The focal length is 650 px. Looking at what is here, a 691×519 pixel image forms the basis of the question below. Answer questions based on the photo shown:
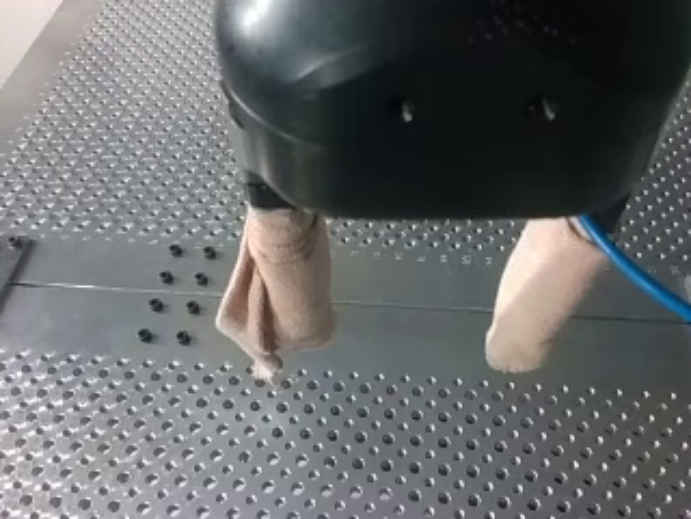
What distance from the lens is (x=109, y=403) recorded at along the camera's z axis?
19.46 inches

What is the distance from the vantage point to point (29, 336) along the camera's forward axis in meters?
0.537

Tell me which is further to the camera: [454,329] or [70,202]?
[70,202]

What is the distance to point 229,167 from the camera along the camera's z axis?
2.170ft

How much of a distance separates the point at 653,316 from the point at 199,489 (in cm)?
37.5

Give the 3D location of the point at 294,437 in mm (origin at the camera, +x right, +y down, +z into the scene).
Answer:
(-36, 128, 469)

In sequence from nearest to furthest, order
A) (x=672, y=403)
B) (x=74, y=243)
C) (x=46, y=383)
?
1. (x=672, y=403)
2. (x=46, y=383)
3. (x=74, y=243)

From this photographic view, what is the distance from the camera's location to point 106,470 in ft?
1.509

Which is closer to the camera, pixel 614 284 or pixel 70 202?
pixel 614 284

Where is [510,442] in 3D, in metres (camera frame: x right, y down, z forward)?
(0.118, 0.131, 0.461)

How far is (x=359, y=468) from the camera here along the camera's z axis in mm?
452

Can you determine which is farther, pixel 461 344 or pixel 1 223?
pixel 1 223

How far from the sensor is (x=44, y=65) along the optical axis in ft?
2.573

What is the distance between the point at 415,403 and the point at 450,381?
3.3cm

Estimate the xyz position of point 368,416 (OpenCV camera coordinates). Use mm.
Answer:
(17, 115, 478)

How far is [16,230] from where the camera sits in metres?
0.614

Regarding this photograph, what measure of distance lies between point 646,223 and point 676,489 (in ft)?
0.837

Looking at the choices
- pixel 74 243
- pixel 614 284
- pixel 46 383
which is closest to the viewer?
pixel 46 383

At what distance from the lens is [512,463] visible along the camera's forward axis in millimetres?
450

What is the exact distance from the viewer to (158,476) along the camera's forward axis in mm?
455

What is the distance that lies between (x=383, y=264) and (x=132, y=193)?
10.00 inches

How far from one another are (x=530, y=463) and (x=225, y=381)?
0.231 meters

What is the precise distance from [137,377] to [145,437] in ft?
0.172
